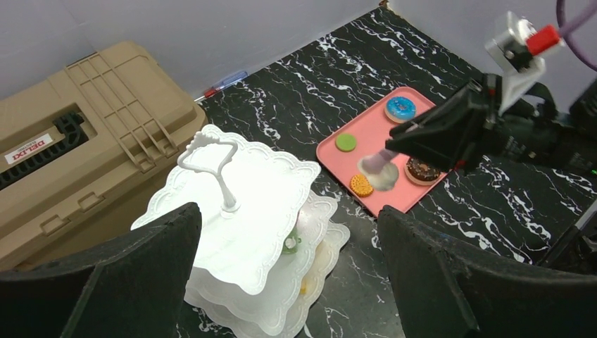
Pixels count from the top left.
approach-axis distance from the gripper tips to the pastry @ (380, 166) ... 20.4cm
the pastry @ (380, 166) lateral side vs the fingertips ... right
